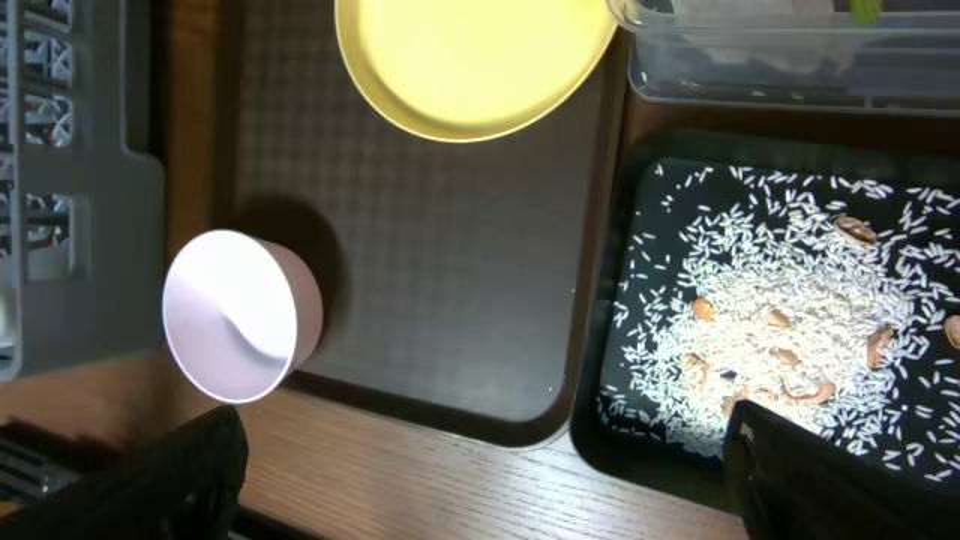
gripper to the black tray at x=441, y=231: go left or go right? left
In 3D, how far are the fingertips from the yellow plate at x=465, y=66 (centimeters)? 26.9
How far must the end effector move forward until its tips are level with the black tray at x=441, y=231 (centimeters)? 23.3
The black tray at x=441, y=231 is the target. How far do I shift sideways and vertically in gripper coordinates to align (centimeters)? 2.4 to the left; 4.1 down
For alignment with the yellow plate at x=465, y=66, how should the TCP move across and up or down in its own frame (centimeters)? 0.8 to the left; 5.9 up
